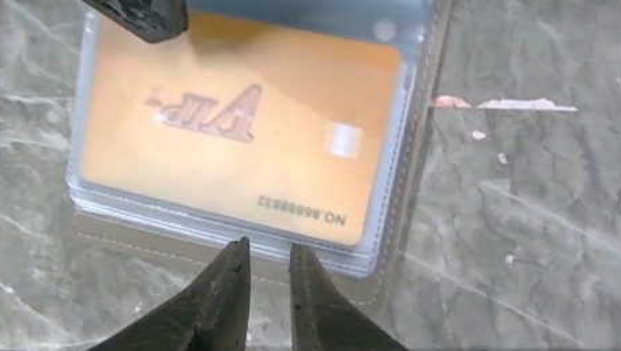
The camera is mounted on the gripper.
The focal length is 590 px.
the point at x=217, y=188 distance from lens:
16.7 centimeters
the point at x=85, y=12 z-depth:
18.1 centimeters
viewer distance to the point at x=548, y=221:
16.5 centimeters
Distance (the point at x=548, y=221, the point at x=130, y=89):
12.3 centimeters
